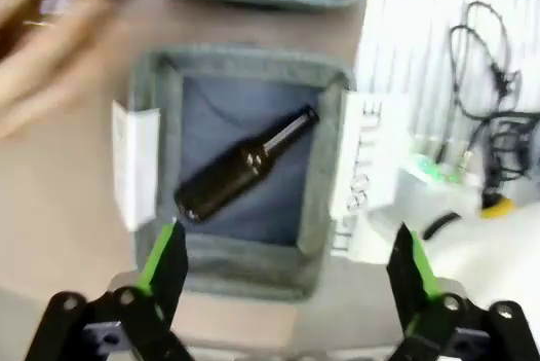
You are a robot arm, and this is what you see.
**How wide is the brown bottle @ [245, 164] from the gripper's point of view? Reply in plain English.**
My estimate is 5.1 centimetres.

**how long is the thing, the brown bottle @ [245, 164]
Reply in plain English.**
around 19.7 centimetres

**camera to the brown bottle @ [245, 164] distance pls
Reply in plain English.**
Roughly 41.9 centimetres from the viewpoint.

